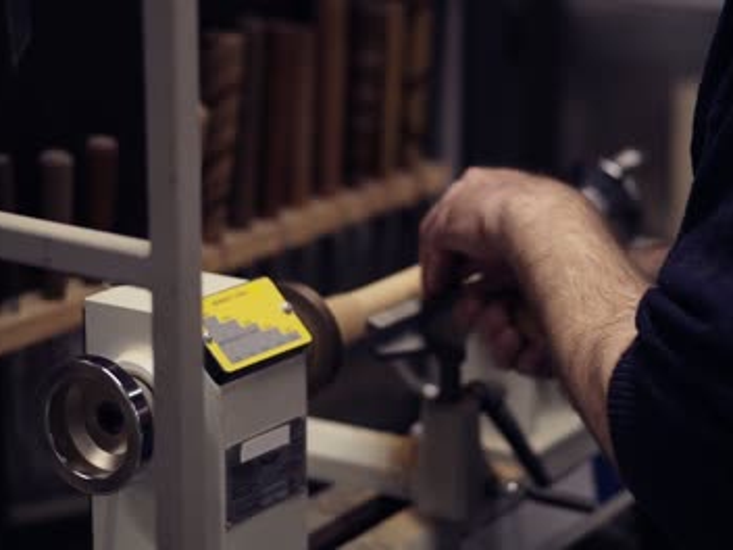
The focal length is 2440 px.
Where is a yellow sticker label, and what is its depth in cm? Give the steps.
Location: (250, 326)
Opposite edges: (203, 328), (302, 323)
Apparent span = sqrt((302 - 203)^2 + (328 - 323)^2) = 99 px
Physical span ≈ 9.2 cm
Depth = focal length * physical span / apparent span = 2440 * 9.2 / 99 = 226.7 cm
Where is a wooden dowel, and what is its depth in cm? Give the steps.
Location: (250, 126)
Opposite edges: (240, 228), (259, 19)
Apparent span = sqrt((259 - 240)^2 + (228 - 19)^2) = 210 px
Physical span ≈ 28.2 cm
Depth = focal length * physical span / apparent span = 2440 * 28.2 / 210 = 327.7 cm
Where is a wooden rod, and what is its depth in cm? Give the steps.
Location: (57, 207)
Opposite edges: (55, 298), (57, 151)
Apparent span = sqrt((57 - 55)^2 + (298 - 151)^2) = 147 px
Physical span ≈ 17.5 cm
Depth = focal length * physical span / apparent span = 2440 * 17.5 / 147 = 290.5 cm
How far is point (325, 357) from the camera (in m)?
2.43
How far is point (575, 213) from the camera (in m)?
2.40
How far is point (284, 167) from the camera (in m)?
3.40
